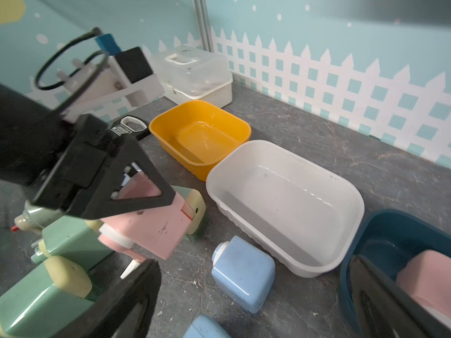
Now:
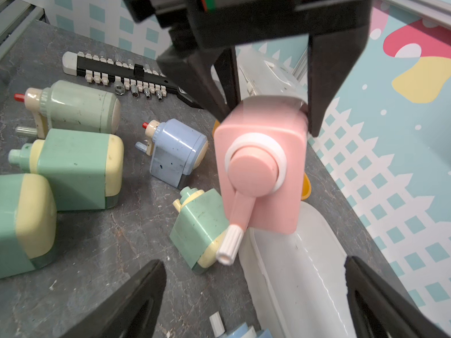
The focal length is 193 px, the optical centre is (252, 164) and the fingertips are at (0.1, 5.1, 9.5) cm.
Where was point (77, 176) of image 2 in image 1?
[76, 242]
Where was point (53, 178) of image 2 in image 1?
[63, 252]
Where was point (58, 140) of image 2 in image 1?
[49, 231]
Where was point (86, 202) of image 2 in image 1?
[99, 252]
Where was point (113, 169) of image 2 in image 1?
[93, 222]
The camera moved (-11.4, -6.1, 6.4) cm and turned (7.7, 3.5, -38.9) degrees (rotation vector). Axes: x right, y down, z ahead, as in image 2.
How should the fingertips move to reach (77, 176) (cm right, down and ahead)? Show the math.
Match in image 1: (76, 242)
Lens distortion: small, but non-square pixels can throw off triangulation
Depth ~ 19.0 cm
Right of the camera = (x - centre x) * depth / focal length = (77 - 252) * 19.0 / 193 = -17.2 cm
Down from the camera = (y - centre y) * depth / focal length = (176 - 164) * 19.0 / 193 = 1.2 cm
Offset = (right, down, depth) - fingertips = (-17.2, 1.2, 19.0) - (0.1, 5.1, 9.5) = (-17.3, -3.9, 9.5) cm
Would closing now pinch that exact spot? no
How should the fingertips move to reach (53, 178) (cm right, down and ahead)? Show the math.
Match in image 1: (63, 252)
Lens distortion: small, but non-square pixels can throw off triangulation
Depth ~ 18.2 cm
Right of the camera ~ -18.9 cm
Down from the camera ~ 1.2 cm
Offset = (right, down, depth) - fingertips = (-18.9, 1.2, 18.2) - (0.1, 5.1, 9.5) = (-19.0, -3.9, 8.7) cm
Would closing now pinch that exact spot? no
